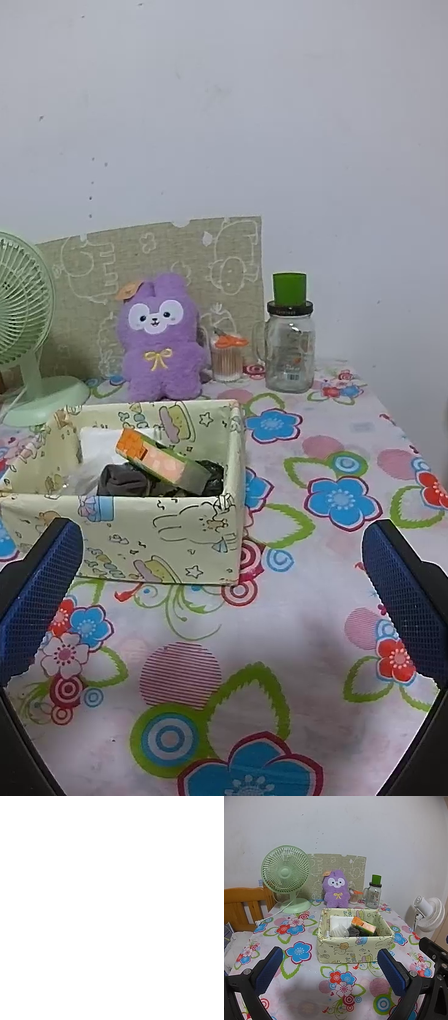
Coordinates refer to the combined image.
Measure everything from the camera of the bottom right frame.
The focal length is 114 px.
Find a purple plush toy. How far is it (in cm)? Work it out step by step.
Position in the image: (336, 889)
Edge pixels: (323, 890), (348, 888)
Span in the image = sqrt((348 - 323)^2 + (890 - 888)^2) = 25 px
Actual span ≈ 13.8 cm
Depth = focal length * actual span / span in the image = 114 * 13.8 / 25 = 62.9 cm
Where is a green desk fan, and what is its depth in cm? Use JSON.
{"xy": [286, 876], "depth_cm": 42.1}
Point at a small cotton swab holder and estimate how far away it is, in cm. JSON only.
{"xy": [354, 896], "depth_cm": 64.7}
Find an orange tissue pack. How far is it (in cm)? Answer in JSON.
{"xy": [363, 925], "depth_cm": 31.1}
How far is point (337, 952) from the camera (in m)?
0.27
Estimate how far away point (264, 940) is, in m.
0.37
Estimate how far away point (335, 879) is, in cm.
59.8
